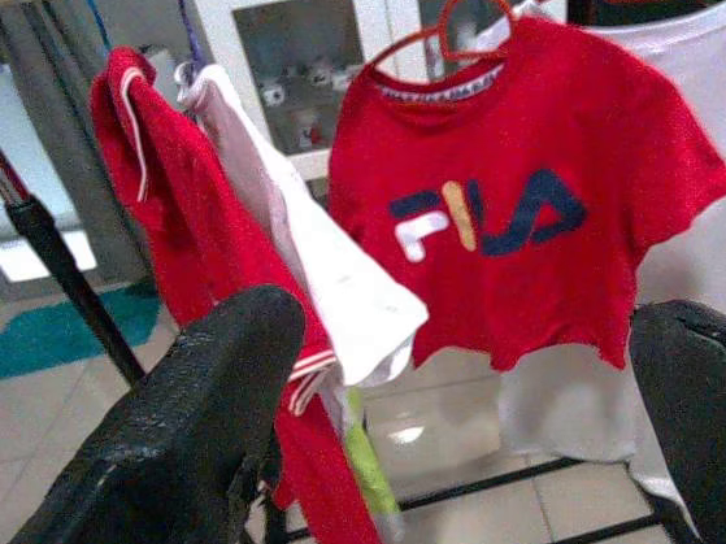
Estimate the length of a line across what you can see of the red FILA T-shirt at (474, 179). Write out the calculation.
Actual size ~ 36.3 cm
Edges: (344, 97), (635, 280)
Size in pixels = sqrt((635 - 344)**2 + (280 - 97)**2) = 344 px
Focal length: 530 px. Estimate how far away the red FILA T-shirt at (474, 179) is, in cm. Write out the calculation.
Distance from the camera = focal length * actual size / size in pixels = 530 * 36.3 / 344 = 55.9 cm
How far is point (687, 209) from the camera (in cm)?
45.7
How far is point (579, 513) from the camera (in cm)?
91.6
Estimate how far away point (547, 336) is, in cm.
63.5
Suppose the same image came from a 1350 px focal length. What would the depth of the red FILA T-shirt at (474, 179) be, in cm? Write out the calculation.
Distance from the camera = focal length * actual size / size in pixels = 1350 * 36.3 / 344 = 142.5 cm
